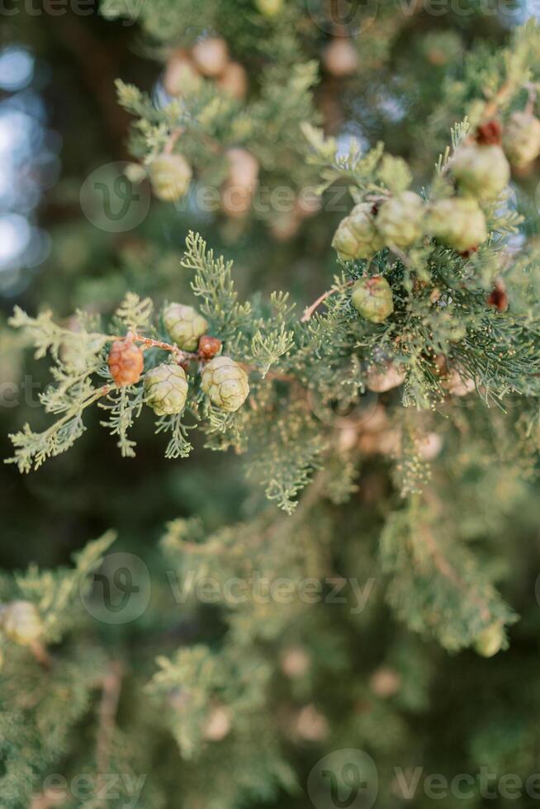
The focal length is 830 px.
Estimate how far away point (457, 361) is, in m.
0.421
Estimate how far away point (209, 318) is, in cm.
42.9
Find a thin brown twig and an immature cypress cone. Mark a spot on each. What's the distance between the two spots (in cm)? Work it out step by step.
Thin brown twig: pixel (319, 302), depth ≈ 39.9 cm
Immature cypress cone: pixel (457, 223), depth ≈ 36.5 cm
Difference in the image plane ≈ 6.6 cm
Depth difference = 39.9 - 36.5 = 3.4 cm
Distance = √(difference in the image plane² + depth difference²) = √(6.6² + 3.4²) = 7.4 cm
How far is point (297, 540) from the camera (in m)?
0.578
